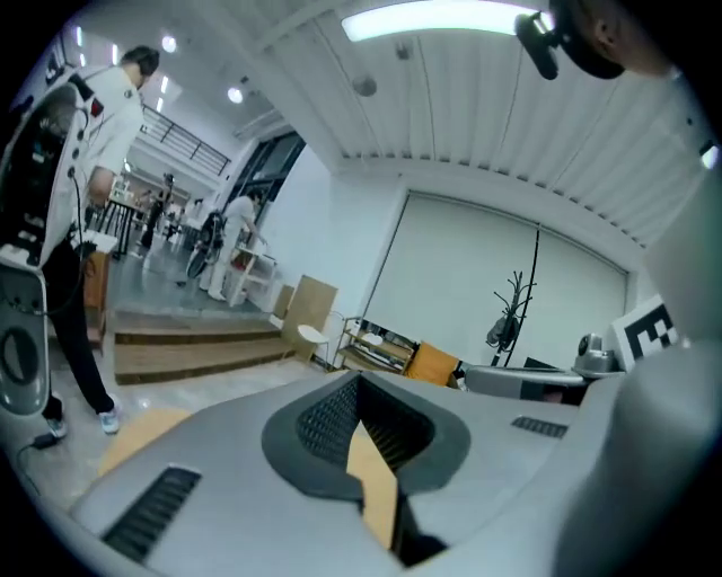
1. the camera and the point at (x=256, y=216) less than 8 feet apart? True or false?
false
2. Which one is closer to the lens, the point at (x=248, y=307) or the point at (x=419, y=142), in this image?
point at (x=419, y=142)
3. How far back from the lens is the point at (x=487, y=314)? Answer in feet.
5.2
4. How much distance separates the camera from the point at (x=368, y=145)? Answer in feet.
6.3
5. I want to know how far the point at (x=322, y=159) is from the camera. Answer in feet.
6.9
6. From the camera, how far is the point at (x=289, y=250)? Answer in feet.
8.2
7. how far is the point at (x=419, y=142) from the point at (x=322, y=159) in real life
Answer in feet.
4.5
